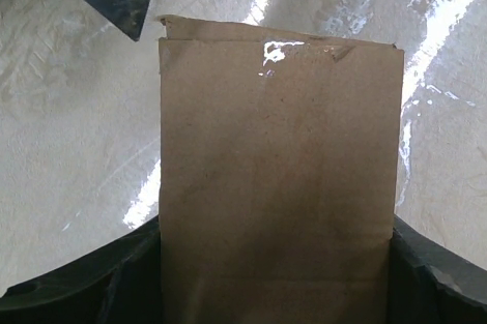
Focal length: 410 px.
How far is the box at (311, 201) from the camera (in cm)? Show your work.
Physical span ≈ 6.0 cm
Edge pixels: (160, 201), (394, 201)
Apparent span = 394 - 160 = 234 px
Distance = focal length × physical span / apparent span = 410 × 6.0 / 234 = 10.5 cm
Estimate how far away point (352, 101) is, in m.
0.101
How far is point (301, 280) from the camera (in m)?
0.106
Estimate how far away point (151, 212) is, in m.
0.213
